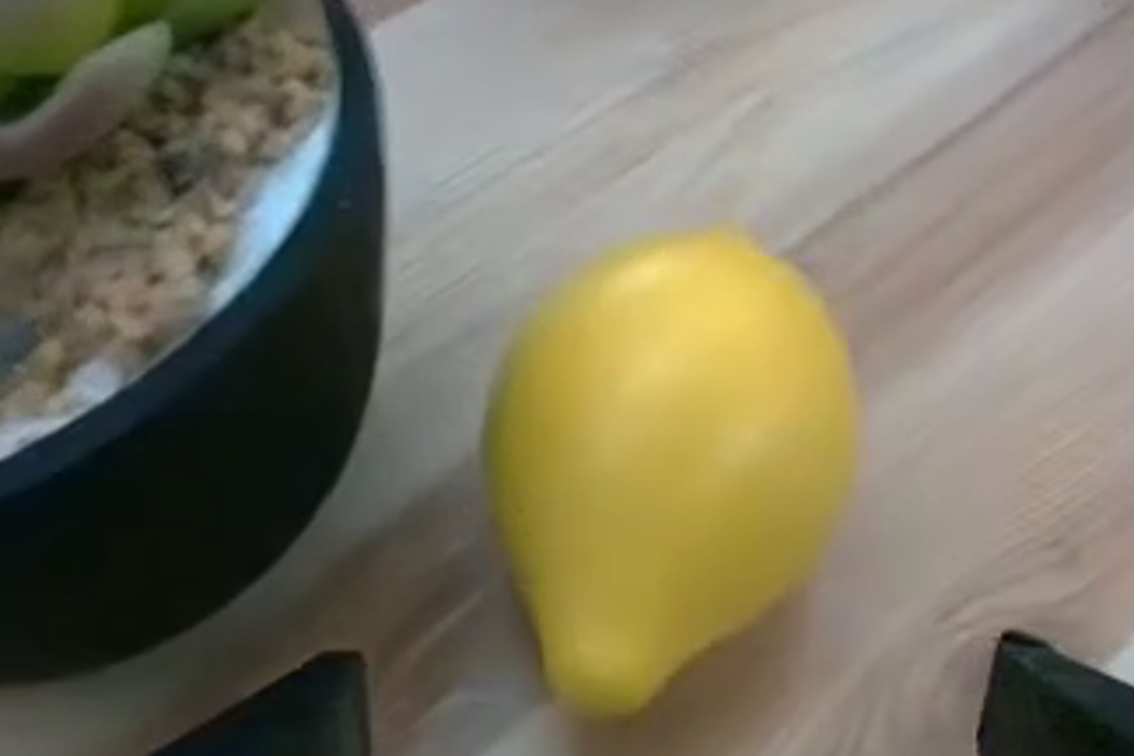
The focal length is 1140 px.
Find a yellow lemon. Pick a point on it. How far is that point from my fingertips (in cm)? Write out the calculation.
Where the fingertips would meet: at (670, 696), depth ≈ 11.0 cm
Yellow lemon: at (673, 421), depth ≈ 11.7 cm
Ahead = object depth - fingertip depth = 11.7 - 11.0 = 0.7 cm
Right of the fingertips ≈ 0.1 cm
Down from the fingertips ≈ -2.7 cm
Straight-line distance = sqrt(ahead^2 + right^2 + down^2) = sqrt(0.7^2 + 0.1^2 + (-2.7)^2) = 2.8 cm
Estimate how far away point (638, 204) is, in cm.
19.2
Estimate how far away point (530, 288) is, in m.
0.182
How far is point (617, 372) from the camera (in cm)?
12.0
